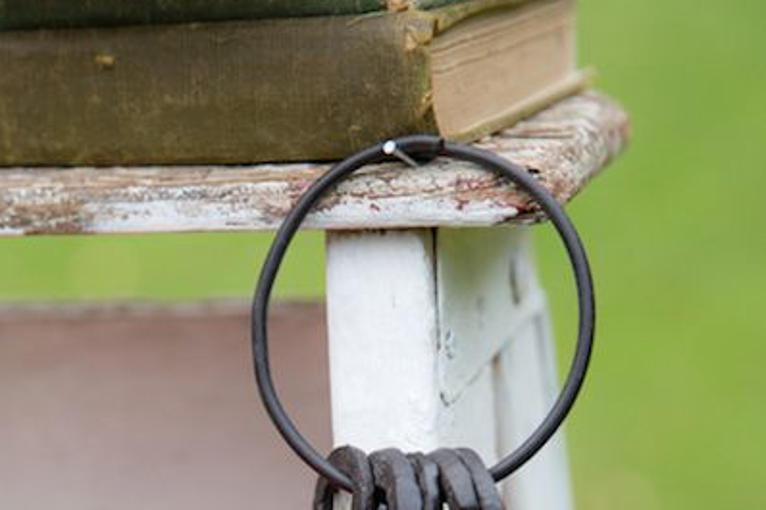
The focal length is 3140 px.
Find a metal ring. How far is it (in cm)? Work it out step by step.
Pixel: (410, 158)
Edges: (253, 308), (587, 270)
Apparent span = √((587 - 253)² + (308 - 270)²) = 336 px
Physical span ≈ 9.8 cm
Distance from the camera = focal length · physical span / apparent span = 3140 · 9.8 / 336 = 91.6 cm
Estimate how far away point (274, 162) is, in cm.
93.5
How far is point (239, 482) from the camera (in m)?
1.236
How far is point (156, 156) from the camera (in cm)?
94.5
